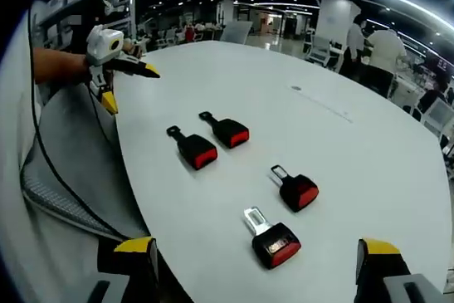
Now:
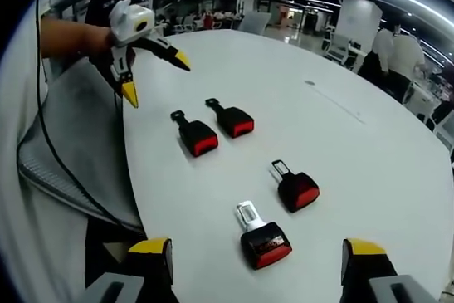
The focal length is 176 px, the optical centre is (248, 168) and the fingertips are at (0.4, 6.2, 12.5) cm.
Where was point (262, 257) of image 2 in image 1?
[275, 256]
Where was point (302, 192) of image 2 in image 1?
[302, 192]
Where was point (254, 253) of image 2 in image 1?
[268, 254]
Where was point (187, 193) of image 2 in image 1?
[194, 205]
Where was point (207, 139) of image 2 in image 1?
[206, 151]
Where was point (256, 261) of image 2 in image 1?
[269, 261]
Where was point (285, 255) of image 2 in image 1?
[295, 251]
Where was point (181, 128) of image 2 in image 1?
[179, 143]
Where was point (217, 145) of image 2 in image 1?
[216, 157]
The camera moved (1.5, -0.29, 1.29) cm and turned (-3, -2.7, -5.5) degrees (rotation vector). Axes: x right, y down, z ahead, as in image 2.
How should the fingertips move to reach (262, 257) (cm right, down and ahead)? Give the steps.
In image 1: (275, 256)
Lens distortion: significant, but it mostly cancels in the depth
Without the rotation = (275, 256) rotated by (3, 2.7, 5.5) degrees = (275, 248)
Parallax in x = 275 - 262 = 13 px
Pixels from centre = 275 - 248 = 27 px
Depth = (focal length · move right - pixels from centre · move ahead) / parallax = (176 · 1.5 - 27 · 1.29) / 13 = (264 - 34.83) / 13 = 229.17 / 13 = 17.6 cm
Right of the camera ≈ 1.6 cm
Down from the camera ≈ 9.8 cm
Offset = (right, down, depth) - fingertips = (1.6, 9.8, 17.6) - (0.4, 6.2, 12.5) = (1.2, 3.6, 5.1) cm
Would the fingertips close on that exact spot? no
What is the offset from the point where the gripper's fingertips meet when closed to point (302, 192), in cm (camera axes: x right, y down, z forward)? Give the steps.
In image 1: (302, 192)
Lens distortion: small
Without the rotation = (302, 192) rotated by (3, 2.7, 5.5) degrees = (309, 188)
Parallax in x = 309 - 302 = 7 px, too small to triangulate
Estimated depth ≈ 24.2 cm
Right of the camera ≈ 7.7 cm
Down from the camera ≈ 3.3 cm
Offset = (right, down, depth) - fingertips = (7.7, 3.3, 24.2) - (0.4, 6.2, 12.5) = (7.3, -2.9, 11.7) cm
Would the fingertips close on that exact spot? no
